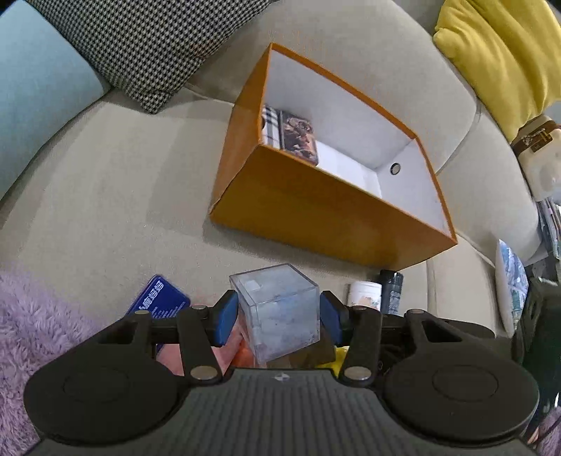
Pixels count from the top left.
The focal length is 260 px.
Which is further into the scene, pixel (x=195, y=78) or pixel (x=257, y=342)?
pixel (x=195, y=78)
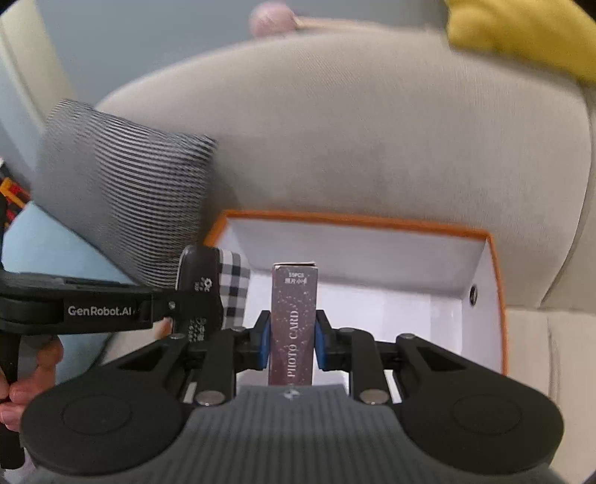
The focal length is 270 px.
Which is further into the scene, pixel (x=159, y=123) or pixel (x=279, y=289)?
pixel (x=159, y=123)
